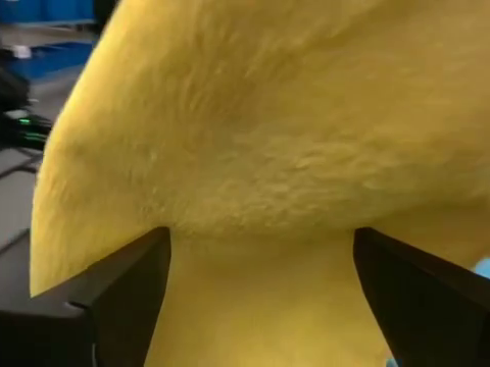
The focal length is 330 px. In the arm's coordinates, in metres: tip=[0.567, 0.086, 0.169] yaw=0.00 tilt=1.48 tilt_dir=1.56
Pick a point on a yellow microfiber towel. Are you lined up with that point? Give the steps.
Yellow microfiber towel: at (279, 122)
Going straight down, the gripper lands at: (264, 241)
Offset right in the image ≈ 0.002 m
Offset up in the image ≈ 0.005 m
Image right, in the arm's axes = (cos(yaw), sin(yaw)) = (cos(0.00), sin(0.00)) = (1.000, 0.000)
Image up, in the arm's axes = (-sin(yaw), cos(yaw)) = (0.000, 1.000)
Move = offset right × image right + offset up × image up = 0.002 × (1.000, 0.000) + 0.005 × (0.000, 1.000) = (0.002, 0.005) m
Target = tip + move = (0.567, 0.086) + (0.002, 0.005) = (0.569, 0.091) m
Distance to move = √(0.002² + 0.005²) = 0.005 m
Lined up (within 0.02 m)? 0.005 < 0.02, so yes
